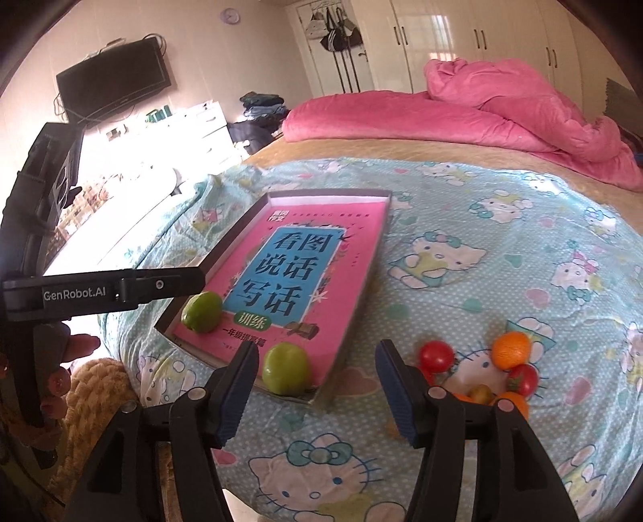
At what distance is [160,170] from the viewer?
1040mm

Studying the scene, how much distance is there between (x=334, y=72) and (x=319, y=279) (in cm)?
341.3

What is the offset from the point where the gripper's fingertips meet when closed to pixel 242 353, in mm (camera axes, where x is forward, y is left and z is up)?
(-28, 34, 5)

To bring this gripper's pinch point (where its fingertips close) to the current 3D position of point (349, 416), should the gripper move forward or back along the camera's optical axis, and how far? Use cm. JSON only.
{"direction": "forward", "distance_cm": 4.9}

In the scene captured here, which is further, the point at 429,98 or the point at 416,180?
the point at 429,98

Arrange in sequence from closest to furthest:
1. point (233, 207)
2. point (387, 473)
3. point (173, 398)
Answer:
point (387, 473), point (173, 398), point (233, 207)

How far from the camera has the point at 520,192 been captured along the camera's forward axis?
1.056 feet

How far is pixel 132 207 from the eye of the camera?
951 mm

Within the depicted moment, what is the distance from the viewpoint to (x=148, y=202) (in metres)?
1.01

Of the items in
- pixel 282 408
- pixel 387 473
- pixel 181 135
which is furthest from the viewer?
pixel 181 135

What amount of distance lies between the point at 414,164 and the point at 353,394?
1.525 feet

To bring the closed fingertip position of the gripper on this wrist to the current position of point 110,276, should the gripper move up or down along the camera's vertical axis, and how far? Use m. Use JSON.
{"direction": "up", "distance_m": 0.039}

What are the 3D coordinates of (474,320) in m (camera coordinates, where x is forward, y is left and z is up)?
(0.206, -0.153, -0.038)

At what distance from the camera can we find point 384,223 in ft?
0.94

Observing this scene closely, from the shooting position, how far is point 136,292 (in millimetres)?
91

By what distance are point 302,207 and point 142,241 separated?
459mm

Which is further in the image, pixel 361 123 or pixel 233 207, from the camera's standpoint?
pixel 361 123

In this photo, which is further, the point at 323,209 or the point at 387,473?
the point at 323,209

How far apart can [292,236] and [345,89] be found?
329.0cm

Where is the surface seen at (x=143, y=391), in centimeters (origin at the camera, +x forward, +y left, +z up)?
(23.6, 22.7, -14.3)

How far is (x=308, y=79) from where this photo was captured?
2521mm

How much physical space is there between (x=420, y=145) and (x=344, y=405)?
2.018 feet

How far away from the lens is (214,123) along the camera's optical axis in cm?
123.7

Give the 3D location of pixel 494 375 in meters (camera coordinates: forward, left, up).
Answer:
(0.167, -0.155, -0.083)

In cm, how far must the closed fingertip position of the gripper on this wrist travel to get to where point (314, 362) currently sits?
9.2

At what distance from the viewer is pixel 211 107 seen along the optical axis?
117.5cm

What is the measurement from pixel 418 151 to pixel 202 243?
1.714ft
